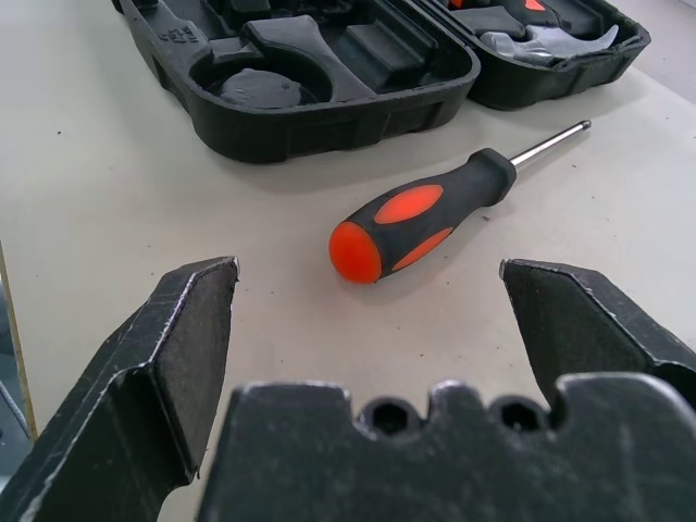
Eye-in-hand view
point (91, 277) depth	13.1 centimetres
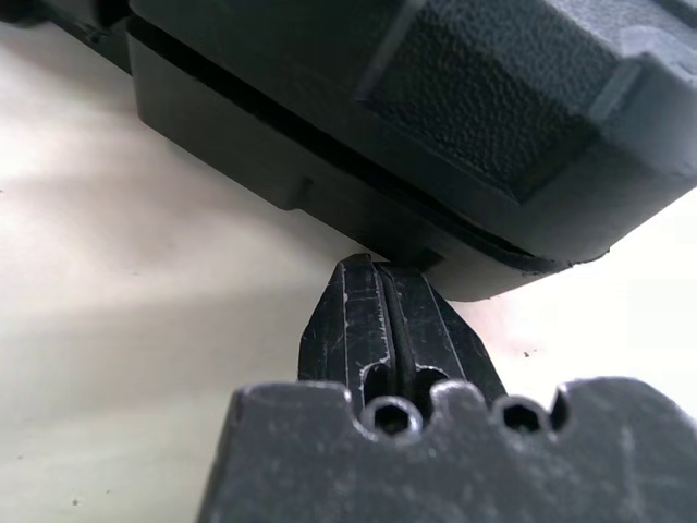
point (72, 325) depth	8.5 centimetres
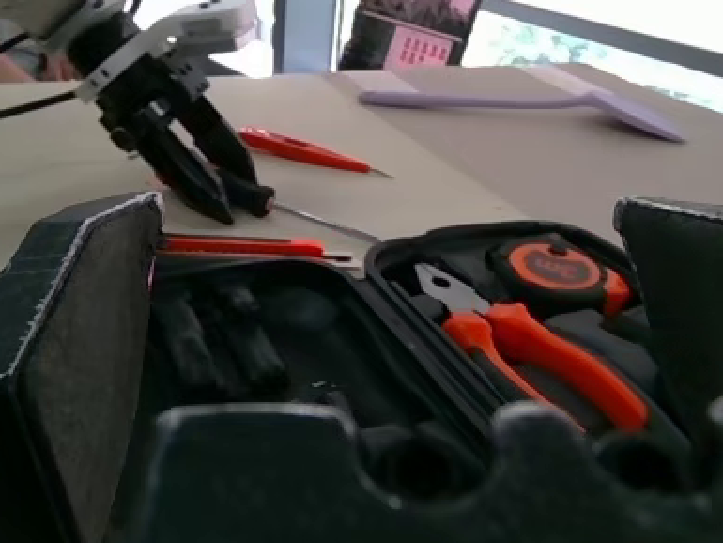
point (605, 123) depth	70.9 centimetres
